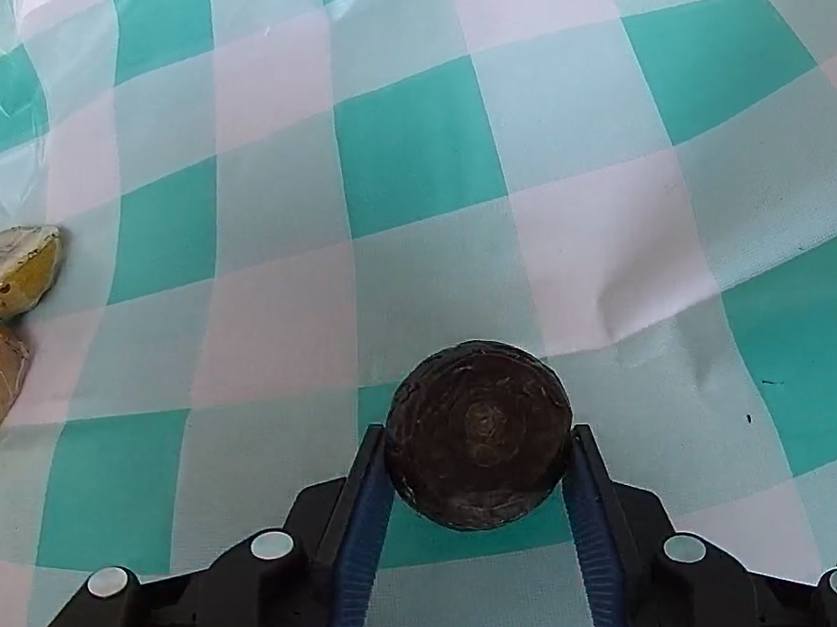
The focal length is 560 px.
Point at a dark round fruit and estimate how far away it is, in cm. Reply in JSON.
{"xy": [476, 441], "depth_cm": 10.8}
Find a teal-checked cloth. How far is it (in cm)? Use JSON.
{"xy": [818, 147], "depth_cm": 12.7}
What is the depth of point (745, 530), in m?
0.120
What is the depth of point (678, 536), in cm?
7.7
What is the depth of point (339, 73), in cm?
20.3
